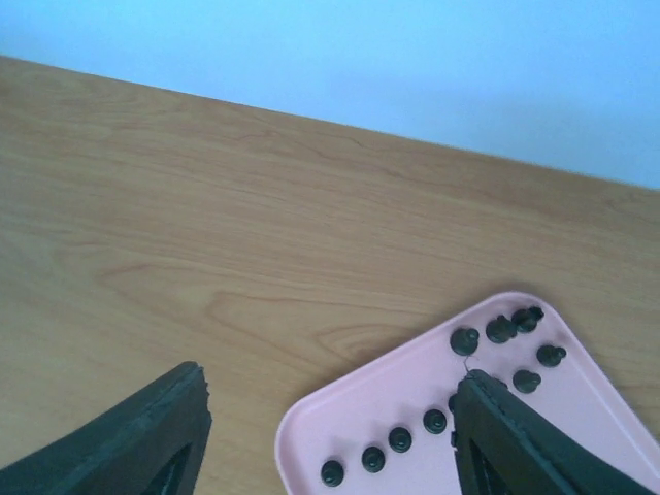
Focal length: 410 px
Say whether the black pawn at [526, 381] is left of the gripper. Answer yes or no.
No
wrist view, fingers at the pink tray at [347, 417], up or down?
Down
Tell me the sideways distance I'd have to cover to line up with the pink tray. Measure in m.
0.008 metres to the right
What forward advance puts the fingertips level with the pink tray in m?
0.131 metres
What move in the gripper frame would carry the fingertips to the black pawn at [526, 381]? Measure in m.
0.129 metres to the right, 0.128 metres down, 0.136 metres forward
